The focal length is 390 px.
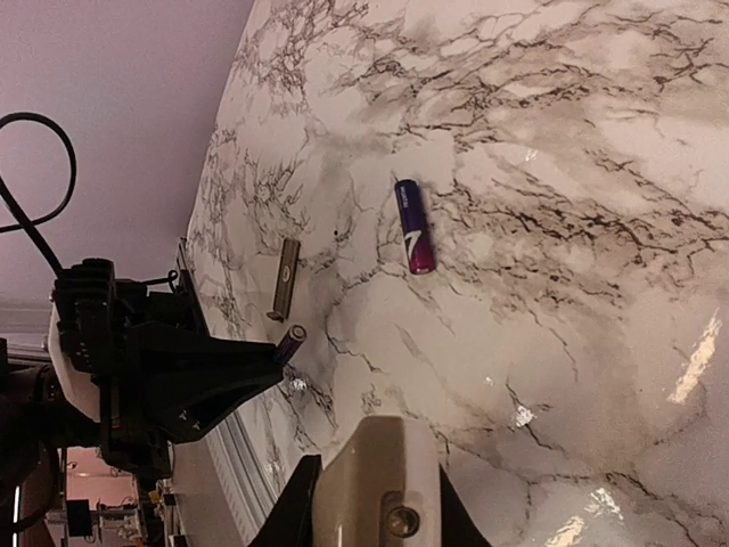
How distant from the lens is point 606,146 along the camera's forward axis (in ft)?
0.340

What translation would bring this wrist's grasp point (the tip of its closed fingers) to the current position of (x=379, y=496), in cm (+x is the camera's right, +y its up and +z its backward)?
(0.2, 1.6, 4.0)

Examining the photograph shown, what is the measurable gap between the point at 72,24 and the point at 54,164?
9.77 inches

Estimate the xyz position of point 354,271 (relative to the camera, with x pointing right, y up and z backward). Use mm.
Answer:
(0, -1, -213)

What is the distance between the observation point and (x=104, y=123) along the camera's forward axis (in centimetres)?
55.0

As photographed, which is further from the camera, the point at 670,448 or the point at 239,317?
the point at 239,317

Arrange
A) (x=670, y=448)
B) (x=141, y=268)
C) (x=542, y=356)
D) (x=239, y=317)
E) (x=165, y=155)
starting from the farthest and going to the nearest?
(x=141, y=268) → (x=165, y=155) → (x=239, y=317) → (x=542, y=356) → (x=670, y=448)

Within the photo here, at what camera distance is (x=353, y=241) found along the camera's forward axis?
0.217 metres

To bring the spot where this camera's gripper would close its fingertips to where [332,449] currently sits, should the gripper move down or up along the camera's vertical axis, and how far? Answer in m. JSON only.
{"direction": "down", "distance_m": 0.054}

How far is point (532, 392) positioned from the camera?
4.69 inches

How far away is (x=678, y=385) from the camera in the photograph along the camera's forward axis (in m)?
0.079

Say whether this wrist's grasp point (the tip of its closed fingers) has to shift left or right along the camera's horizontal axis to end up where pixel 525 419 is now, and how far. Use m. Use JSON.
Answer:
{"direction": "right", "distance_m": 0.056}

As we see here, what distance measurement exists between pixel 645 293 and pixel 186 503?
0.751 m

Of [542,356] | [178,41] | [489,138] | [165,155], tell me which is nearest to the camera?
[542,356]

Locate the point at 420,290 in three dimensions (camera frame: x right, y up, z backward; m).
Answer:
(0.029, -0.008, -0.170)

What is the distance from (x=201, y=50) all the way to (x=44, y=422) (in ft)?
2.034

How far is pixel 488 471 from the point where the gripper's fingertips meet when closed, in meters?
0.063

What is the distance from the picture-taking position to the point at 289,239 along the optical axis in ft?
0.921

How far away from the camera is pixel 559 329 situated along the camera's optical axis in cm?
11.4

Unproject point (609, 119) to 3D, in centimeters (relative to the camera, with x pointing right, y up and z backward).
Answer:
(8.2, 4.9, -10.2)

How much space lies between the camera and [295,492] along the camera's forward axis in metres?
0.072

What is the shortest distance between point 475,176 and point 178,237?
68.7 cm

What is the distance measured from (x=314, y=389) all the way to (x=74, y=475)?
403.5 cm

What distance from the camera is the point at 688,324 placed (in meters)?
0.079

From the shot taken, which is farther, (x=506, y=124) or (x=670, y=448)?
(x=506, y=124)

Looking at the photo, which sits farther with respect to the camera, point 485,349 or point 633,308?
point 485,349

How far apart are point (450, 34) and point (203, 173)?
0.533m
